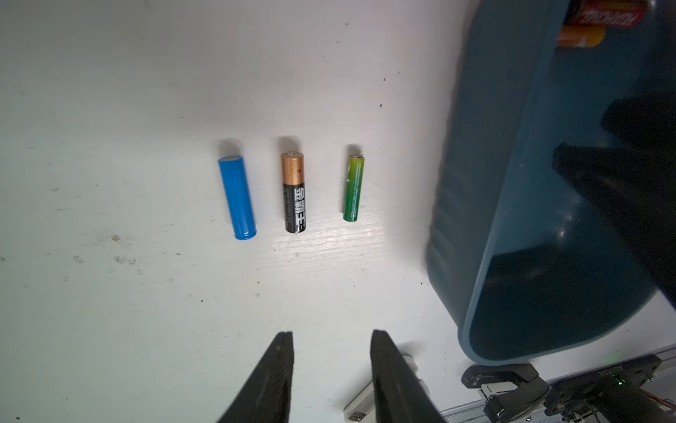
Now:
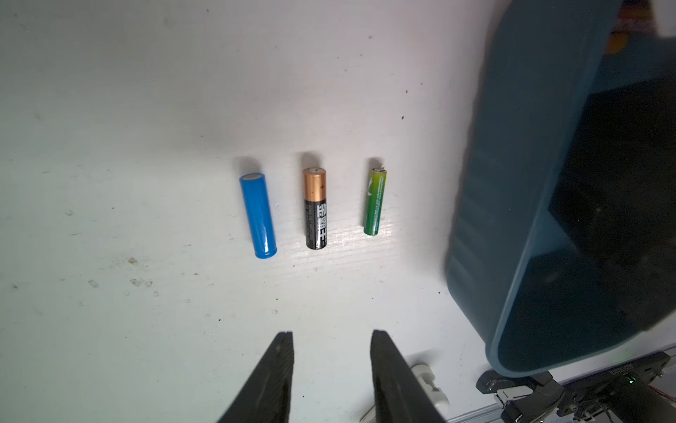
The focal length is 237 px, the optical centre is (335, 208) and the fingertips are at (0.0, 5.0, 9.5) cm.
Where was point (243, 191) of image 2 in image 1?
[222, 172]
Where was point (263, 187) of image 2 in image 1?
[242, 169]
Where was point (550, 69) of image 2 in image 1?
[513, 59]
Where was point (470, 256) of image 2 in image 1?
[448, 246]
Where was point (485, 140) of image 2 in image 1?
[460, 129]
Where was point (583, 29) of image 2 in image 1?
[538, 20]
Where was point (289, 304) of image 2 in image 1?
[270, 288]
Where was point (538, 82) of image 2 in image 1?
[504, 71]
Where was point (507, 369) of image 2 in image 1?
[481, 357]
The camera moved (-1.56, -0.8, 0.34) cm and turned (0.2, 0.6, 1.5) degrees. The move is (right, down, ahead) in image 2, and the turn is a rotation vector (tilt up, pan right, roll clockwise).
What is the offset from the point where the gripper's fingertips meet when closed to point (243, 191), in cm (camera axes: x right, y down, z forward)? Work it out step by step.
In image 1: (222, 172)
Lens distortion: small
With the camera's turn undone = (222, 172) rotated by (-0.2, -0.6, -1.5) degrees = (218, 176)
Disparity in x = 218 − 243 = -25 px
Pixels from centre = 218 − 335 = -117 px
Depth = (focal length × move right − pixels from centre × move ahead) ÷ disparity = (237 × (-1.56) − (-117) × 0.34) ÷ (-25) = (-369.72 − (-39.78)) ÷ (-25) = -329.94 ÷ (-25) = 13.2 cm
Right of the camera = (x − centre x) × depth ÷ focal length = (243 − 335) × 13.2 ÷ 237 = -5.1 cm
Down from the camera = (y − centre y) × depth ÷ focal length = (191 − 208) × 13.2 ÷ 237 = -0.9 cm
From the fingertips = (right, down, depth) − fingertips = (-5.1, -0.9, 13.2) − (0.0, 5.0, 9.5) = (-5.1, -5.9, 3.7) cm
Between the fingers? no
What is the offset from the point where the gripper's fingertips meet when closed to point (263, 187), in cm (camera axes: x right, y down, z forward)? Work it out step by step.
In image 1: (242, 169)
Lens distortion: small
With the camera's turn undone = (242, 169) rotated by (-0.2, -0.6, -1.5) degrees = (238, 172)
Disparity in x = 238 − 263 = -25 px
Pixels from centre = 238 − 335 = -97 px
Depth = (focal length × move right − pixels from centre × move ahead) ÷ disparity = (237 × (-1.56) − (-97) × 0.34) ÷ (-25) = (-369.72 − (-32.98)) ÷ (-25) = -336.74 ÷ (-25) = 13.5 cm
Right of the camera = (x − centre x) × depth ÷ focal length = (263 − 335) × 13.5 ÷ 237 = -4.1 cm
Down from the camera = (y − centre y) × depth ÷ focal length = (187 − 208) × 13.5 ÷ 237 = -1.2 cm
From the fingertips = (right, down, depth) − fingertips = (-4.1, -1.2, 13.5) − (0.0, 5.0, 9.5) = (-4.1, -6.2, 4.0) cm
Between the fingers? no
